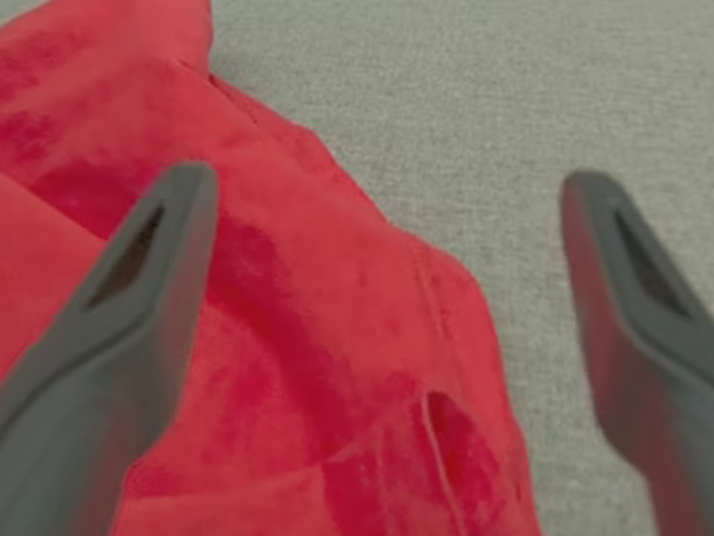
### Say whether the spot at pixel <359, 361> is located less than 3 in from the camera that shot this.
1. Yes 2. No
2.

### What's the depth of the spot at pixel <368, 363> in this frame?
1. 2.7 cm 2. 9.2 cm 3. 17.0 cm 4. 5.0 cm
3.

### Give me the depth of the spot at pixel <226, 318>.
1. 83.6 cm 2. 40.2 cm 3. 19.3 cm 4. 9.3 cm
3.

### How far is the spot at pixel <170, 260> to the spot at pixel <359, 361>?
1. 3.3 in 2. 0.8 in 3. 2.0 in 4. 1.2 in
1.

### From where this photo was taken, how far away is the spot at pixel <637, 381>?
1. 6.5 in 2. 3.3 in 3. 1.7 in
2.

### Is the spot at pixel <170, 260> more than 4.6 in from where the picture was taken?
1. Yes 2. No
2.

